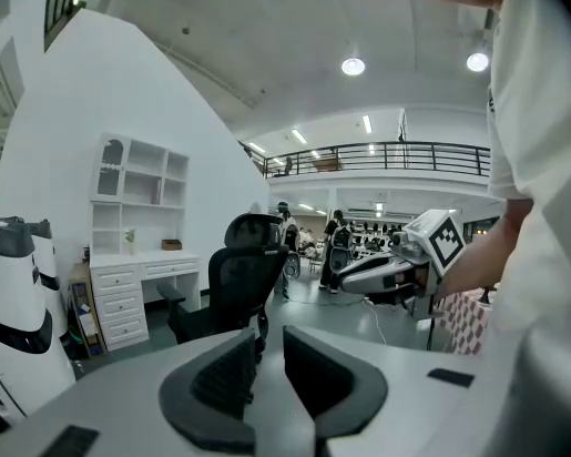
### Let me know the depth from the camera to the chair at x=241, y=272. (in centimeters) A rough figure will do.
approx. 67 cm

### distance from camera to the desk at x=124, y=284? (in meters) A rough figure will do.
approx. 0.92 m

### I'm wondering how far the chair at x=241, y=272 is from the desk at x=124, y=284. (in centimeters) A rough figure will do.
approx. 114 cm

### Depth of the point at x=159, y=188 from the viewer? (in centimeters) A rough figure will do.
approx. 148 cm

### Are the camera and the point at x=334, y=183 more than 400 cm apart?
yes

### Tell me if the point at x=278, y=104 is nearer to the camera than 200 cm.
no

